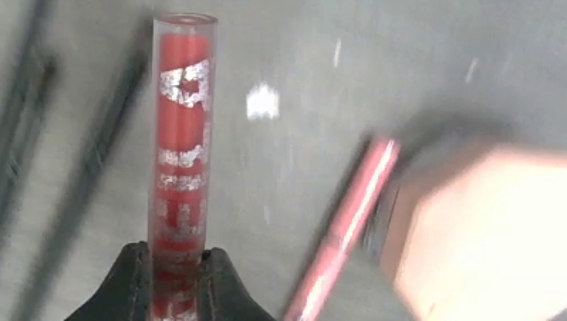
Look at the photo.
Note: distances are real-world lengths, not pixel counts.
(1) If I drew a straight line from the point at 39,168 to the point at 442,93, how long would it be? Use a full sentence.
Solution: Measured in 3D, the distance from the point at 39,168 to the point at 442,93 is 5.2 inches.
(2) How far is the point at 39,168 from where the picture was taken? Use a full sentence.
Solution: Along the camera's viewing axis, the point at 39,168 is 7.2 inches out.
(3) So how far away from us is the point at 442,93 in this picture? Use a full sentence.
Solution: By my estimate, the point at 442,93 is 8.3 inches from the camera.
